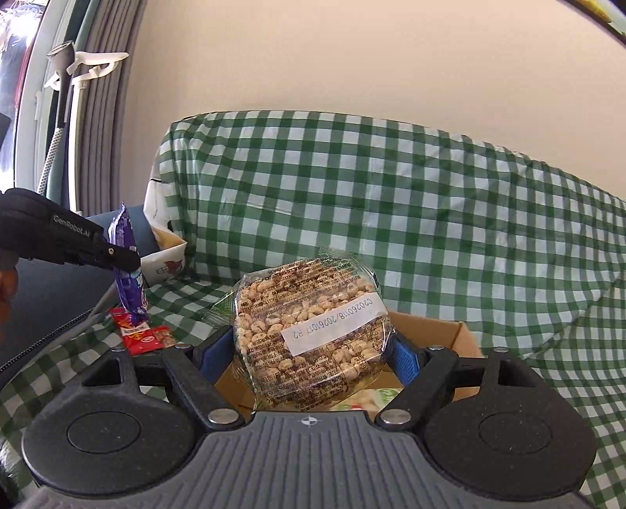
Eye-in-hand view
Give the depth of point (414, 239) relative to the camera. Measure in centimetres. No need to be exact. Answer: 58 centimetres
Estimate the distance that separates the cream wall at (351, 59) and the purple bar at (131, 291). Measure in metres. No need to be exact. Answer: 0.79 metres
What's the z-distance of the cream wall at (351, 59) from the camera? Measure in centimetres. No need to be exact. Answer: 67 centimetres
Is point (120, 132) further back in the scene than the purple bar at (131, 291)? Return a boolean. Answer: True
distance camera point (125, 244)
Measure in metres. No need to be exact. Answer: 0.23 metres
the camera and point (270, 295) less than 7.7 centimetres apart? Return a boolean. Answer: False
